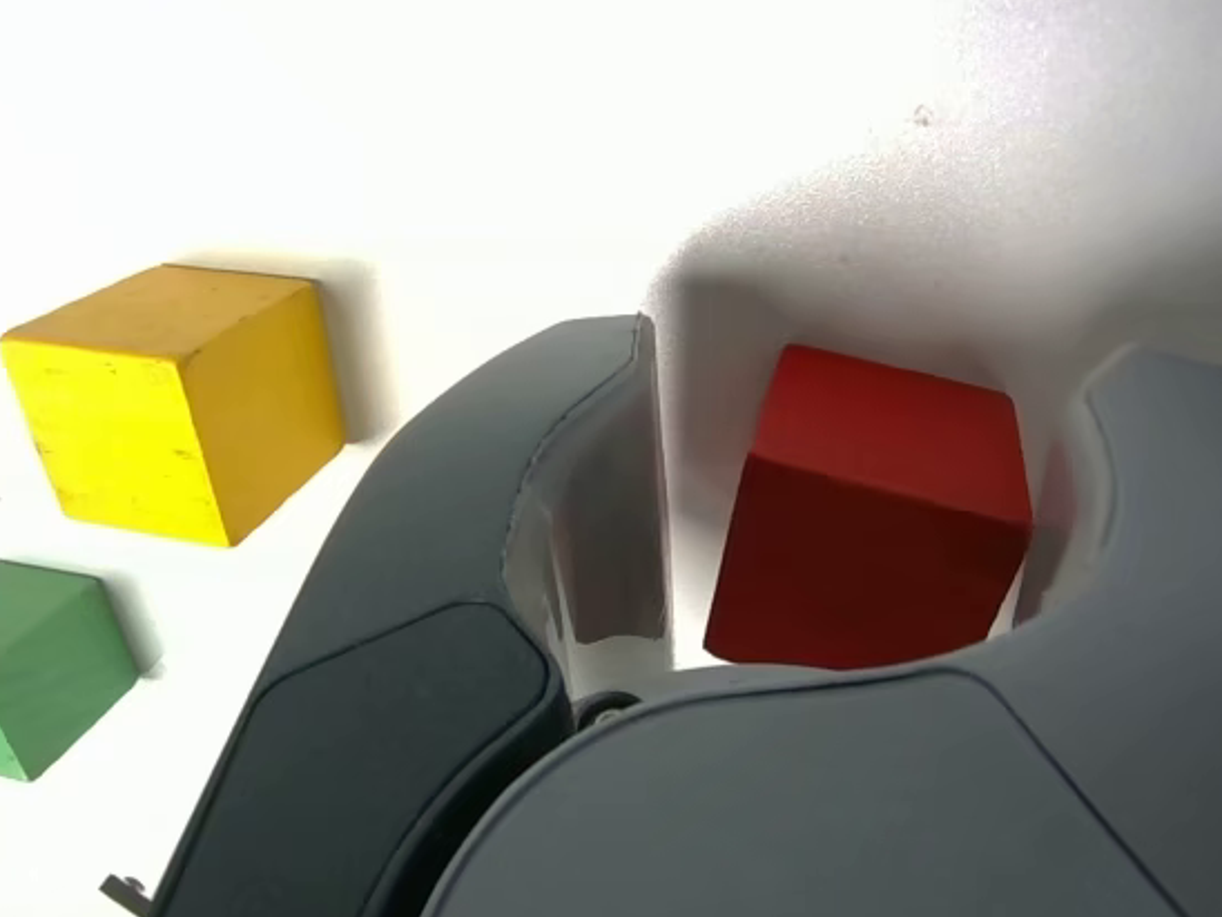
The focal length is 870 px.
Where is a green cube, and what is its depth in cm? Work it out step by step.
Location: (25, 663)
Edge pixels: (39, 567), (39, 775)
Apparent size = 775 - 567 = 208 px
Physical size ≈ 5.7 cm
Distance from the camera = focal length × physical size / apparent size = 870 × 5.7 / 208 = 23.8 cm
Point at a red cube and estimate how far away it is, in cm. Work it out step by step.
Location: (873, 505)
Edge pixels: (737, 497), (1022, 562)
Apparent size = √((1022 - 737)² + (562 - 497)²) = 292 px
Physical size ≈ 3.8 cm
Distance from the camera = focal length × physical size / apparent size = 870 × 3.8 / 292 = 11.3 cm
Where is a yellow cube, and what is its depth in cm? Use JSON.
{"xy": [170, 402], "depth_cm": 15.0}
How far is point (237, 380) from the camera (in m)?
0.160
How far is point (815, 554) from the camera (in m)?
0.123
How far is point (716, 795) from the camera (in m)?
0.055
